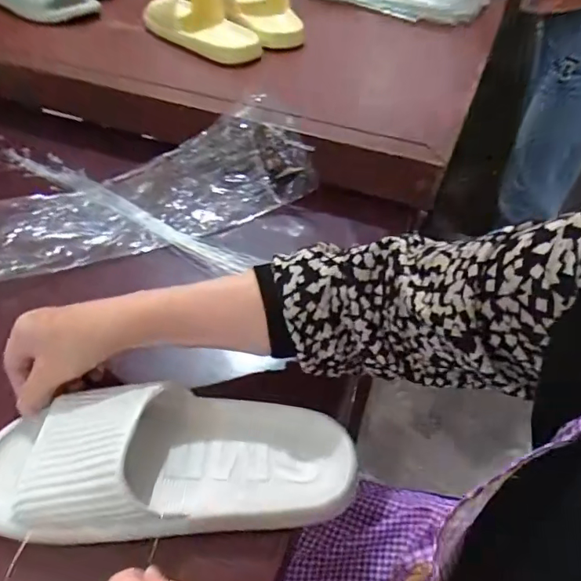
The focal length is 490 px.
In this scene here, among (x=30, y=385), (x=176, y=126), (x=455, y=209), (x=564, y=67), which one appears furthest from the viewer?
(x=455, y=209)

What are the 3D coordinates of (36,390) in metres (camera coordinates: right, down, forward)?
(-0.200, 0.079, 0.380)

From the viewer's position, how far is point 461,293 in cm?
30.2

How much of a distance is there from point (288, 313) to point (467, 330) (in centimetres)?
12.7

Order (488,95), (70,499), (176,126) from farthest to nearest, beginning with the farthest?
(488,95)
(176,126)
(70,499)

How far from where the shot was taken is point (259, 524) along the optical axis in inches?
13.78

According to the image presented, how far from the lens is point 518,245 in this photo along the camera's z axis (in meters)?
0.284

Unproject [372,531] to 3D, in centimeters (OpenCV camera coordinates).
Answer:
(9.0, 26.4, 53.6)

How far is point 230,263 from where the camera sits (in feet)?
1.763

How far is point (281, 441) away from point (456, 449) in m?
0.904

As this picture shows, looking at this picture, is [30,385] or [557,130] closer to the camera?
[30,385]

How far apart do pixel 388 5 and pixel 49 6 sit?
0.588 metres

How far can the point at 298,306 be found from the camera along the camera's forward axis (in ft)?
1.192

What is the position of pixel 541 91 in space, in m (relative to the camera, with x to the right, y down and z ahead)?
(0.514, -0.408, 1.030)

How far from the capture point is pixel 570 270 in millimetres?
255

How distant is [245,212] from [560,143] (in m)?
0.865

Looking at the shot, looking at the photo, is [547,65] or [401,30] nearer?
[401,30]

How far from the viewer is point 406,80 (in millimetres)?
1052

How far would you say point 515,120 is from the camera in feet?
4.366

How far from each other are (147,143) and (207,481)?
49.6 cm

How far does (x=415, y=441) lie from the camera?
1.175 m

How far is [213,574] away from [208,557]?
1.2 cm
